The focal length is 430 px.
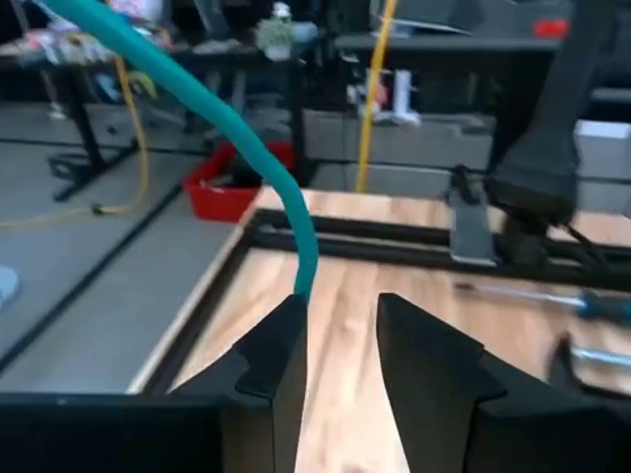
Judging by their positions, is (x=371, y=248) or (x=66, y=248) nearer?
(x=371, y=248)

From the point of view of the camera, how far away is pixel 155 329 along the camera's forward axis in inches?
61.82

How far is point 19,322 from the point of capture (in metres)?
1.61

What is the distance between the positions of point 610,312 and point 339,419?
1.060ft

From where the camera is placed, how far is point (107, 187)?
2.55 m

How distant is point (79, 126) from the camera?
255.7cm

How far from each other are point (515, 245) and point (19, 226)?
98.18 inches

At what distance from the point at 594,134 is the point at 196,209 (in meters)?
2.60

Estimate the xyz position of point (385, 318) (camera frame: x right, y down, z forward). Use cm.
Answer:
(1.5, 1.8, 9.3)

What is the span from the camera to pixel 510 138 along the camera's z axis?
0.96 m

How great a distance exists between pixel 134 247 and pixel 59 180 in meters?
1.08

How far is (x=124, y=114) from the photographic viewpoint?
3422 mm

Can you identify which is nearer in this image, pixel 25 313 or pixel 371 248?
pixel 371 248

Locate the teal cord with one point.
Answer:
(250, 151)

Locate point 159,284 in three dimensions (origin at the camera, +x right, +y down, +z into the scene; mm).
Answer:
(-669, 205, 1785)

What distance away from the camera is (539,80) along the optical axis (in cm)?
81.3

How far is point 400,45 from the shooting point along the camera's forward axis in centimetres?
82.9

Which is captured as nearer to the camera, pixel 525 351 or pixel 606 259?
pixel 525 351
